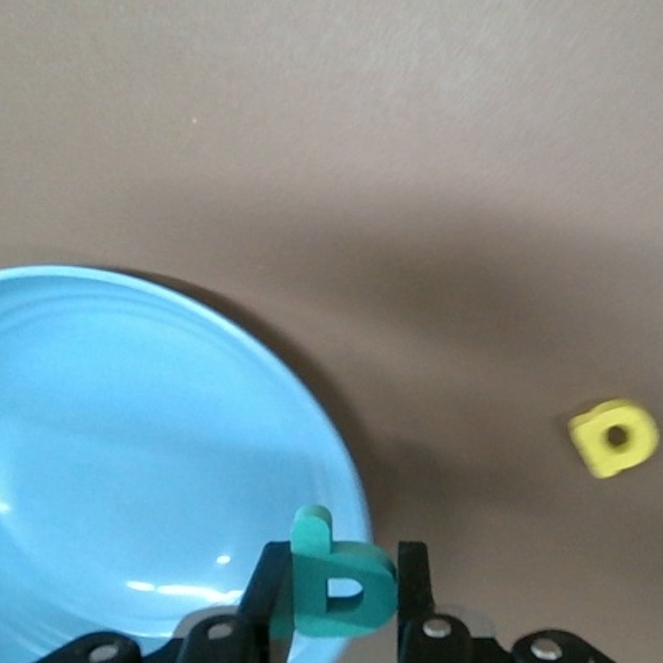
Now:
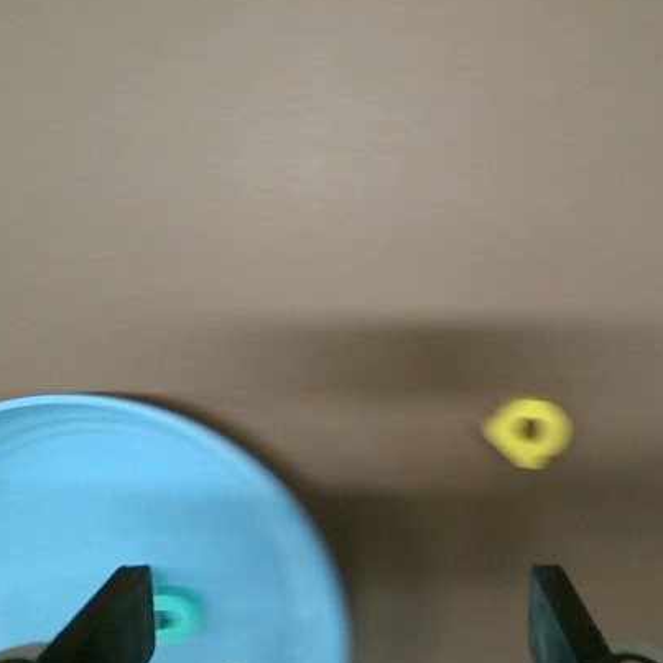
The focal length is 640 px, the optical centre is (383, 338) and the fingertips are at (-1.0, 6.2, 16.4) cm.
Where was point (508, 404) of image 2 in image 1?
[602, 404]
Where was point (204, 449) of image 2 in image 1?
[255, 367]
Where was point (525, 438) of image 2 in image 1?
[610, 445]
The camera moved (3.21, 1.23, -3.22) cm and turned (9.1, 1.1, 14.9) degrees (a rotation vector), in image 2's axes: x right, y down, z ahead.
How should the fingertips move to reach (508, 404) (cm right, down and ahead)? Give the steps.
Match in image 1: (602, 404)
Lens distortion: small
Without the rotation = (602, 404) rotated by (-9.1, -1.1, -14.9) degrees = (616, 449)
Disparity in x = 616 − 508 = 108 px
Pixels from centre = 616 − 383 = 233 px
Depth = (focal length × move right − pixels from centre × move ahead) ÷ disparity = (640 × 3.21 − 233 × (-3.22)) ÷ 108 = (2054.4 − (-750.26)) ÷ 108 = 2804.66 ÷ 108 = 26.0 cm
Right of the camera = (x − centre x) × depth ÷ focal length = (508 − 383) × 26.0 ÷ 640 = 5.1 cm
Down from the camera = (y − centre y) × depth ÷ focal length = (404 − 338) × 26.0 ÷ 640 = 2.7 cm
From the fingertips = (right, down, depth) − fingertips = (5.1, 2.7, 26.0) − (-1.0, 6.2, 16.4) = (6.1, -3.5, 9.6) cm
Between the fingers? no
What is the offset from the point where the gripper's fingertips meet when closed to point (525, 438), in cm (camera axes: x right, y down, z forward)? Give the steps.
Match in image 1: (610, 445)
Lens distortion: small
Without the rotation = (610, 445) rotated by (-9.1, -1.1, -14.9) degrees = (637, 488)
Disparity in x = 637 − 525 = 112 px
Pixels from centre = 637 − 383 = 254 px
Depth = (focal length × move right − pixels from centre × move ahead) ÷ disparity = (640 × 3.21 − 254 × (-3.22)) ÷ 112 = (2054.4 − (-817.88)) ÷ 112 = 2872.28 ÷ 112 = 25.6 cm
Right of the camera = (x − centre x) × depth ÷ focal length = (525 − 383) × 25.6 ÷ 640 = 5.7 cm
Down from the camera = (y − centre y) × depth ÷ focal length = (438 − 338) × 25.6 ÷ 640 = 4.0 cm
From the fingertips = (right, down, depth) − fingertips = (5.7, 4.0, 25.6) − (-1.0, 6.2, 16.4) = (6.7, -2.2, 9.2) cm
Between the fingers? no
